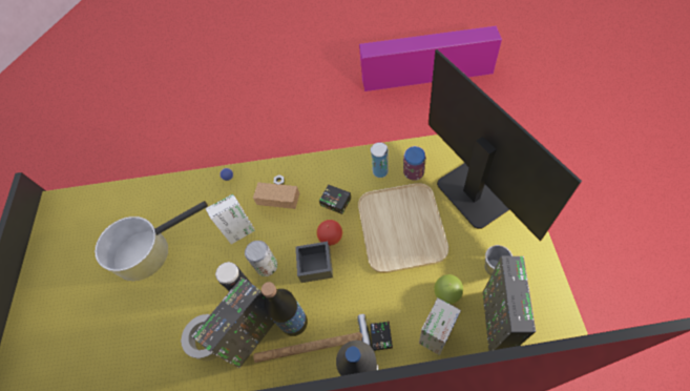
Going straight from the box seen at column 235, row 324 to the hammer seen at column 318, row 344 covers 25 cm.
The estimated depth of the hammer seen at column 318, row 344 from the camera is 121 cm.
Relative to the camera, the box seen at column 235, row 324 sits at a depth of 108 cm.
